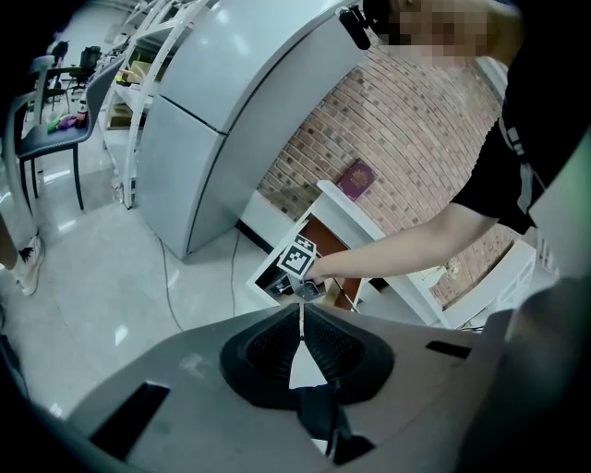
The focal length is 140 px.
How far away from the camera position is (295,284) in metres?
0.335

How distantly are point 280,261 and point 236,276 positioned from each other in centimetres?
62.9

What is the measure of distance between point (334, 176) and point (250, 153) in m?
0.520

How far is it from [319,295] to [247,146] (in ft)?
1.927

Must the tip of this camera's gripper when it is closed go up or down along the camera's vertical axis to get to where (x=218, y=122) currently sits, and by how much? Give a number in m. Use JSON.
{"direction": "up", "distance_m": 0.378}

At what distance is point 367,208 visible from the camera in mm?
849

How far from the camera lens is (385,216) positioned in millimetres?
840

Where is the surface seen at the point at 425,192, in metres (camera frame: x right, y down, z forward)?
(0.829, -0.289, 0.706)

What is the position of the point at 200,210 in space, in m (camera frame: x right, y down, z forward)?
(-0.408, -0.112, 0.513)

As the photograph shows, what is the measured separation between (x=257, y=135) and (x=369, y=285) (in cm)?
113.0

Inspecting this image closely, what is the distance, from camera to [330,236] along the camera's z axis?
494mm

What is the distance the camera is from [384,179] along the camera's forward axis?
29.66 inches

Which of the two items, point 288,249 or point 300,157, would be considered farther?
point 300,157

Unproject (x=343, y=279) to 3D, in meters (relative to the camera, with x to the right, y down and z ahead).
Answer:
(0.180, 0.169, 0.525)

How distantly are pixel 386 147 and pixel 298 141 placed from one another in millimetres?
539

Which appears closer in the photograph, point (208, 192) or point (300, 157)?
point (208, 192)

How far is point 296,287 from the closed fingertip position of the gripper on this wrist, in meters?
0.242

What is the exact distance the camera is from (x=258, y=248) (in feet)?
3.518

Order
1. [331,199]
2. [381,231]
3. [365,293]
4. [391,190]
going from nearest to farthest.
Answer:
[331,199] → [391,190] → [381,231] → [365,293]

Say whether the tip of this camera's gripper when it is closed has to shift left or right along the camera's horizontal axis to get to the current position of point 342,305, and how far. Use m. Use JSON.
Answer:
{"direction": "right", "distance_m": 0.136}

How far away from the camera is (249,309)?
71.7cm

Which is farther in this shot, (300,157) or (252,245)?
(252,245)

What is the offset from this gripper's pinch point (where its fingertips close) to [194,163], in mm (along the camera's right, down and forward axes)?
(-350, -297, 257)

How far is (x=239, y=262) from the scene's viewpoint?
0.884m

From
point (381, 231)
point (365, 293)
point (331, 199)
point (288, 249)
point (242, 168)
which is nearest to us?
point (288, 249)

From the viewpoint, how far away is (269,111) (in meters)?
0.401

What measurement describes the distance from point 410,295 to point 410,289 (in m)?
0.038
